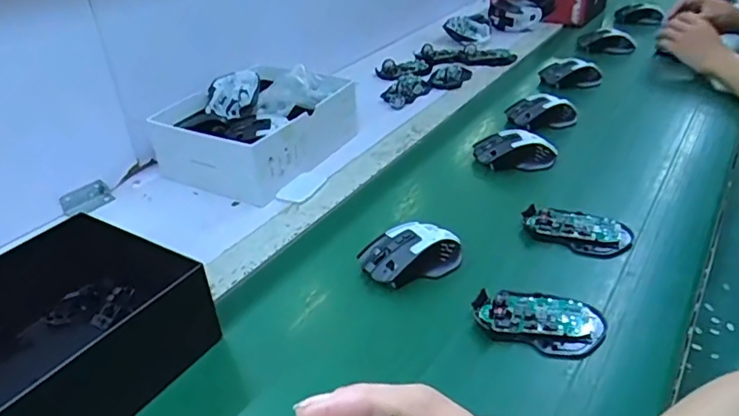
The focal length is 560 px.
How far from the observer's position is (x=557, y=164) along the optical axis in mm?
758

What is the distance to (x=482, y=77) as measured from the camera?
1070 millimetres

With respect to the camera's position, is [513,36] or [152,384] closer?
[152,384]

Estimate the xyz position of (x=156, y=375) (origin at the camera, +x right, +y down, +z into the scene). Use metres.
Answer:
(-0.182, 0.143, 0.476)

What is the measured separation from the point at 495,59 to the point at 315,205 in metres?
0.606

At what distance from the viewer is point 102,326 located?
53.5 centimetres

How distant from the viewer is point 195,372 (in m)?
0.473

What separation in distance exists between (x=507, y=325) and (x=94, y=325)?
39.0 centimetres

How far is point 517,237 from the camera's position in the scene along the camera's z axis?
0.635 metres

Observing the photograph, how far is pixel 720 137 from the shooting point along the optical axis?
0.786 meters

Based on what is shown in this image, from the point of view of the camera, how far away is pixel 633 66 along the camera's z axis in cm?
103.1

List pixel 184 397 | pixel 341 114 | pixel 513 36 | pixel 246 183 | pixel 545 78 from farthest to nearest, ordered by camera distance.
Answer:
pixel 513 36
pixel 545 78
pixel 341 114
pixel 246 183
pixel 184 397

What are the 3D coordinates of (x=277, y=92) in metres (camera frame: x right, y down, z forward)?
(-0.138, -0.172, 0.830)

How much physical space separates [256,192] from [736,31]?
0.913 metres

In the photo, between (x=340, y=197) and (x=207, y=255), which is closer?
(x=207, y=255)

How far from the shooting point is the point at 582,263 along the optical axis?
0.600 meters

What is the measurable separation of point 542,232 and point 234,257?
1.139ft

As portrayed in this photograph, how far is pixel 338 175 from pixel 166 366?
0.365 m

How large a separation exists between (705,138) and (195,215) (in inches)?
28.10

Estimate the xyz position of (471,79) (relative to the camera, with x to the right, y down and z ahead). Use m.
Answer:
(0.193, -0.243, 1.051)

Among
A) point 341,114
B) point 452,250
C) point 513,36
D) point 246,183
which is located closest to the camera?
point 452,250

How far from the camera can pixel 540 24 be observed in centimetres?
131.2

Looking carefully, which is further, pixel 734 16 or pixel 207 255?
pixel 734 16
